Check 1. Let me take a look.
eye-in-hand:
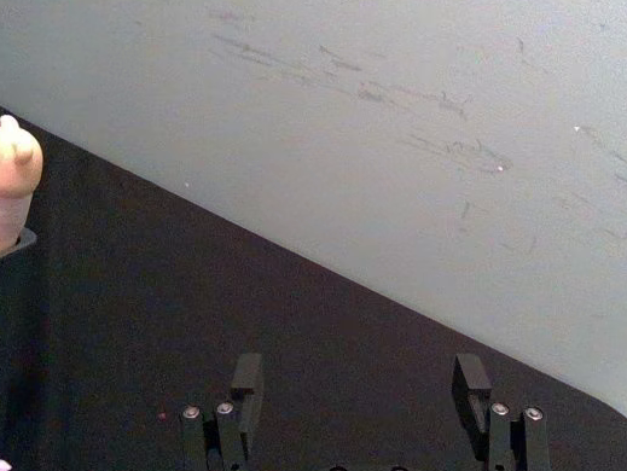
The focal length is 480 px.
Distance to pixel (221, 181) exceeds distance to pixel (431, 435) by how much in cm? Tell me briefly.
14 centimeters.
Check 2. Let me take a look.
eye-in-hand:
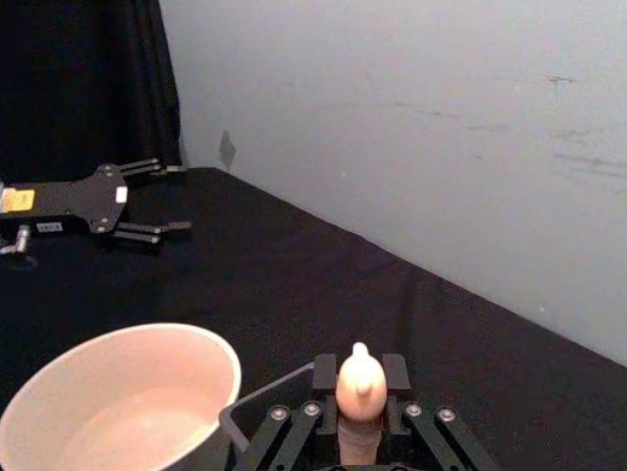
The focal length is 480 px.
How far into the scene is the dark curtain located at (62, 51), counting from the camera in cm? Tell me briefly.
89 centimeters.
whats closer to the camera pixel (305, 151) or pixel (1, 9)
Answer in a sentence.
It's pixel (305, 151).
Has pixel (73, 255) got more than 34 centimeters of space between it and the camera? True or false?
True.
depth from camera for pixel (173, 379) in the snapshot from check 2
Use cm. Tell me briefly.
About 35 centimeters from the camera.
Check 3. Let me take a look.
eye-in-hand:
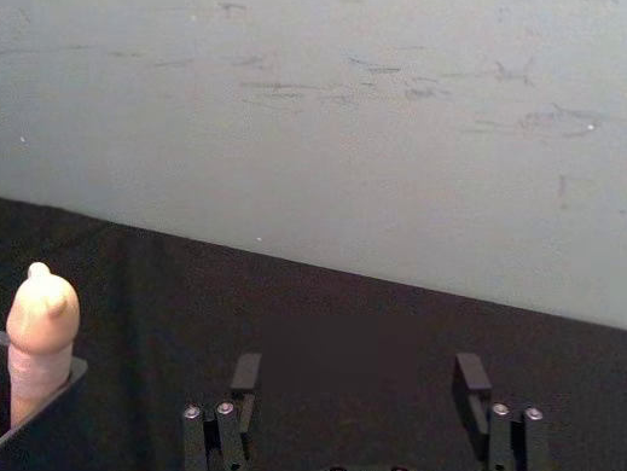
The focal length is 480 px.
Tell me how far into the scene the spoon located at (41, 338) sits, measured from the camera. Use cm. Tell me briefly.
Approximately 14 centimeters.
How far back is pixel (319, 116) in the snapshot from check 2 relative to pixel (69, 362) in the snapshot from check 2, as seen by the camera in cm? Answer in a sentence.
The gap is 31 centimeters.
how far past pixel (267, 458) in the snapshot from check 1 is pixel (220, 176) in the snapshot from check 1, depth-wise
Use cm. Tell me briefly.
Around 18 centimeters, I think.
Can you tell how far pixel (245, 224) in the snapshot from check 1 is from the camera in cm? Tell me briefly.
Roughly 48 centimeters.
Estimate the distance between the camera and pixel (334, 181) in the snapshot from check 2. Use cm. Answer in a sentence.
The camera is 64 centimeters from pixel (334, 181) in the snapshot from check 2.
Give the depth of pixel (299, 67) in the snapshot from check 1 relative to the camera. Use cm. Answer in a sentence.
That's 40 centimeters.
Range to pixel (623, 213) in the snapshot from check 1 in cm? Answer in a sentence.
That's 37 centimeters.
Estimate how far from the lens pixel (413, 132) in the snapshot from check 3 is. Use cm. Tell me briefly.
Roughly 37 centimeters.
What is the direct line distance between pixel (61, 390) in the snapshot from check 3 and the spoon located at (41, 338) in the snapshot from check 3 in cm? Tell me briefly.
Just about 2 centimeters.
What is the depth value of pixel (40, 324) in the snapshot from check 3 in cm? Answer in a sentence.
I'd say 14 centimeters.
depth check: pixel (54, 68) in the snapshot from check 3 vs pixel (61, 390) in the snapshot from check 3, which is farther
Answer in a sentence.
Pixel (54, 68) in the snapshot from check 3 is the more distant one.
